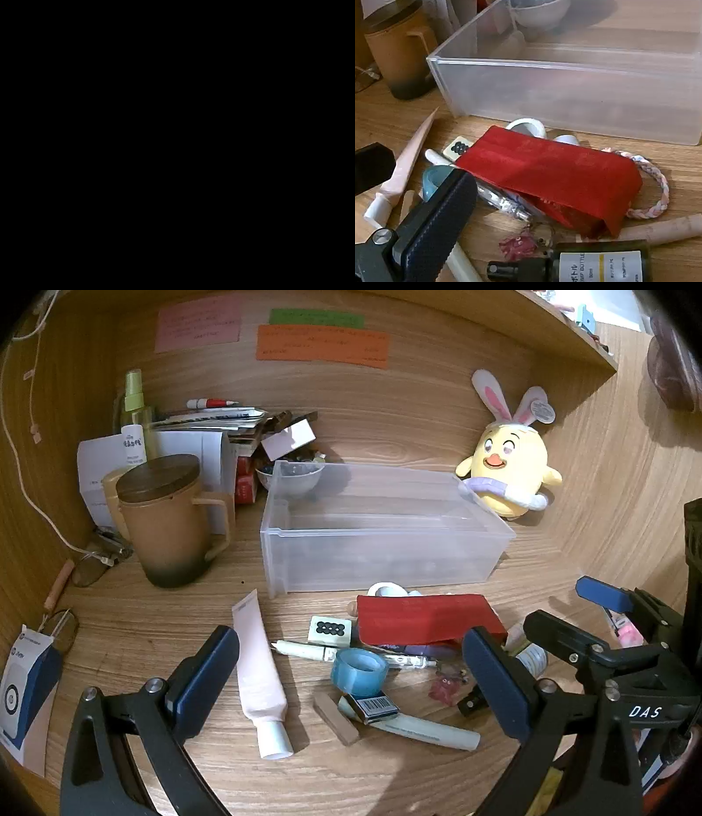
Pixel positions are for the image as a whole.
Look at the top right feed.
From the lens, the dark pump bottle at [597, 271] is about fourteen centimetres away.
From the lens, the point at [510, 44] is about thirty-eight centimetres away.
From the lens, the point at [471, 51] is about thirty-two centimetres away.
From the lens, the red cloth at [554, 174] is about twenty centimetres away.
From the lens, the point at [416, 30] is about thirty-one centimetres away.
